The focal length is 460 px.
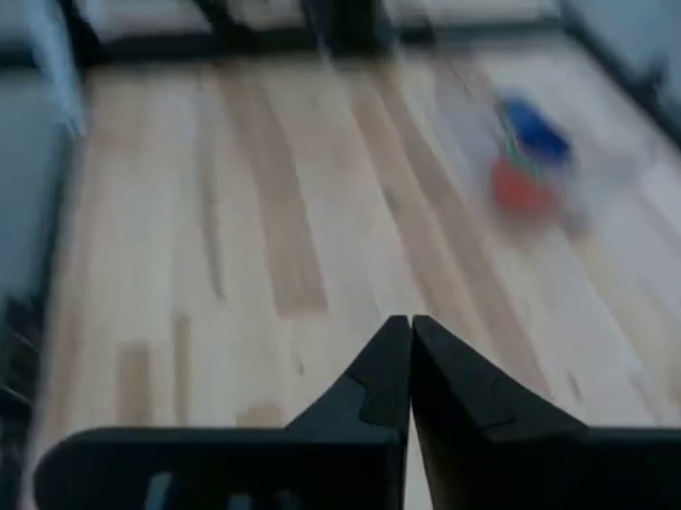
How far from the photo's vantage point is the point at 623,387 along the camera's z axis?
1.207 ft

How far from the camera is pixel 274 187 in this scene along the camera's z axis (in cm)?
48.4

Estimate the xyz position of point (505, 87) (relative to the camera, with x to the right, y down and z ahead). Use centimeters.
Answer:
(22.8, -23.1, 61.8)

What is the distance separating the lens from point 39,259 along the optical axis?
1.393ft

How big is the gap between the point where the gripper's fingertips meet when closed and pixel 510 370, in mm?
303

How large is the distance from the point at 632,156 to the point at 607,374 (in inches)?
12.31

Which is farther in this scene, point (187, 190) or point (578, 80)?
point (578, 80)

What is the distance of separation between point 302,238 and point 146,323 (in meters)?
0.154

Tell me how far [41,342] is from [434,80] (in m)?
0.533

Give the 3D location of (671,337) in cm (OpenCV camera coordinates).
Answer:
(30.2, 7.6, 39.7)

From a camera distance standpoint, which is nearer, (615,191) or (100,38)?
(615,191)

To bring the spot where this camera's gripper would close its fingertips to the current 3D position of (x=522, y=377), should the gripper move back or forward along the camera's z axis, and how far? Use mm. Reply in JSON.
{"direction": "forward", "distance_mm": 262}

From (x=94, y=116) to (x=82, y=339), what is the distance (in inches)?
11.29

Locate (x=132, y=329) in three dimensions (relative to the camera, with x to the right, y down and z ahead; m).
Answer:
(-0.168, 0.061, 0.385)

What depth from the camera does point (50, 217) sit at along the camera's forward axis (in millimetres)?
452

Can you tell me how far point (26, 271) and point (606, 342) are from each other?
51.5cm

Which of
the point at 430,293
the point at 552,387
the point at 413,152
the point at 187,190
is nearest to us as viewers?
the point at 552,387

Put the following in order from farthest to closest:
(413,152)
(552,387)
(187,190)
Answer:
(413,152)
(187,190)
(552,387)

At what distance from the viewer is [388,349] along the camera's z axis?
0.084 metres

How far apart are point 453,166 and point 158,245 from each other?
321 mm

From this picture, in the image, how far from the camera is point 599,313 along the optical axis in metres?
0.410

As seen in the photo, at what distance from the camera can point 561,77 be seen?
643 millimetres

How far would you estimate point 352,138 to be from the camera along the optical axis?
1.769ft

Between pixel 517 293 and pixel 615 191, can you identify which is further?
pixel 615 191

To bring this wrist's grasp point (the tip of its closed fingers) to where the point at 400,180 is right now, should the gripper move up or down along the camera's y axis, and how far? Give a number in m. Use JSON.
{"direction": "up", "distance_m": 0.100}

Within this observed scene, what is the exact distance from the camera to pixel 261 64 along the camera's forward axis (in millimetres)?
619

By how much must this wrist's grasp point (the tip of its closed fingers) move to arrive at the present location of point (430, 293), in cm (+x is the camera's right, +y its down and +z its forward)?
(6.5, 1.6, 30.8)
